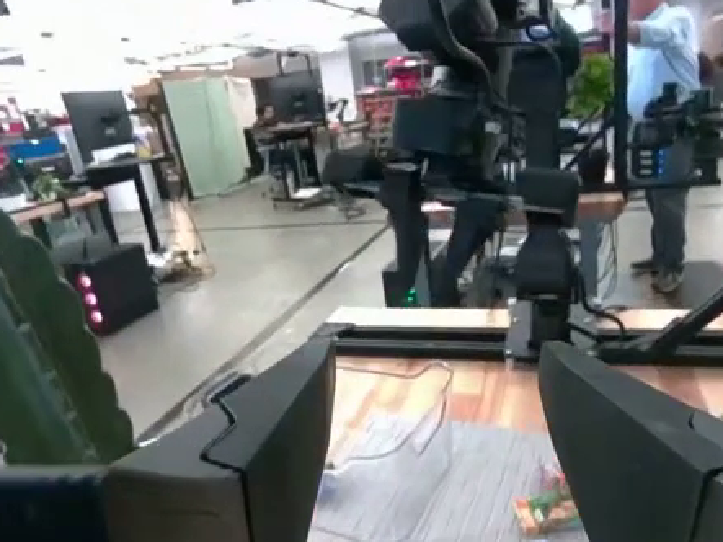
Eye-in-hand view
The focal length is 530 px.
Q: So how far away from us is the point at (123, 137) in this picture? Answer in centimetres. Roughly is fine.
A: 498 cm
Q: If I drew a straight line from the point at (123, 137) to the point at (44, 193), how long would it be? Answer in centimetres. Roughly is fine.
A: 152 cm
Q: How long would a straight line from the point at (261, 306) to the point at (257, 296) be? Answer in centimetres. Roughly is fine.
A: 24 cm
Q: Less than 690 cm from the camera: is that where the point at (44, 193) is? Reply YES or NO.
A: YES
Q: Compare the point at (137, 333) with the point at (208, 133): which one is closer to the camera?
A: the point at (137, 333)
